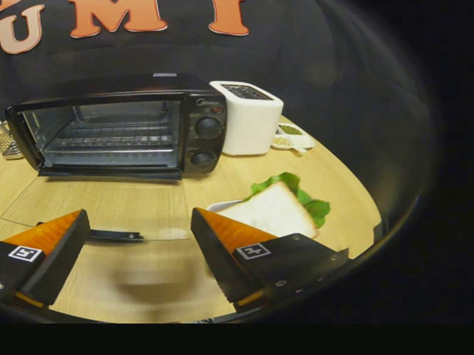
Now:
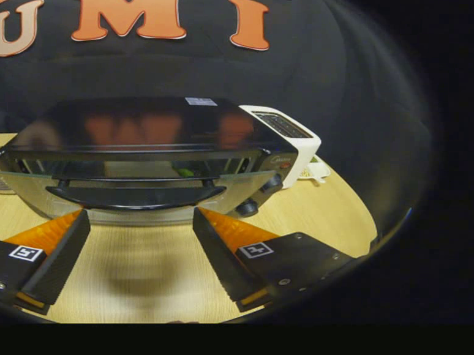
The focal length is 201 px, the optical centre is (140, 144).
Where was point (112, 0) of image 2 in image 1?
[101, 1]
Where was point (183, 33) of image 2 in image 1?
[164, 26]
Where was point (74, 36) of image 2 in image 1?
[72, 34]
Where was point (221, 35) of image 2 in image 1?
[201, 24]
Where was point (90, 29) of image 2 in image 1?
[85, 27]
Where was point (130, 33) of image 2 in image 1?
[118, 28]
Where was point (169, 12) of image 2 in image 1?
[150, 8]
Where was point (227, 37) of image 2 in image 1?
[206, 25]
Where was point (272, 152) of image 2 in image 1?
[197, 95]
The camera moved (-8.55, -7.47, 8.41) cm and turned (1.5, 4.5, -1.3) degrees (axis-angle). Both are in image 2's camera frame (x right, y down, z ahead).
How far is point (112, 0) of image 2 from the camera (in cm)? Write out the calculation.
Same point in image 1: (101, 1)
Lens distortion: too large to triangulate
Estimated depth ~ 50.3 cm
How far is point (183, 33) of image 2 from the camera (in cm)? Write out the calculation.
Same point in image 1: (164, 26)
Lens distortion: too large to triangulate
Estimated depth ~ 57.5 cm
